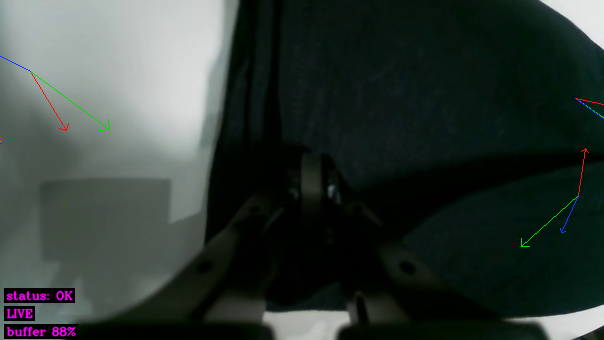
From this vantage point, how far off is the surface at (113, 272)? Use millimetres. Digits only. 117
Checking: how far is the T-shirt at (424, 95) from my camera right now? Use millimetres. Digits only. 124
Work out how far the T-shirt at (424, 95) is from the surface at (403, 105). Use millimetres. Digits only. 12
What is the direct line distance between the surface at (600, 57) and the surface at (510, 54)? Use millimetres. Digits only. 59
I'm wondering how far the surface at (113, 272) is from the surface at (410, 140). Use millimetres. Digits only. 154
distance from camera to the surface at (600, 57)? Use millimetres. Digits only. 134
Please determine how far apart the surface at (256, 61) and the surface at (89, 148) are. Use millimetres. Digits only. 78
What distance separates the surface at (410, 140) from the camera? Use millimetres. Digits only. 129
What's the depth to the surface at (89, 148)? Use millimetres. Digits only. 106
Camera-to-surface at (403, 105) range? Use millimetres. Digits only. 124
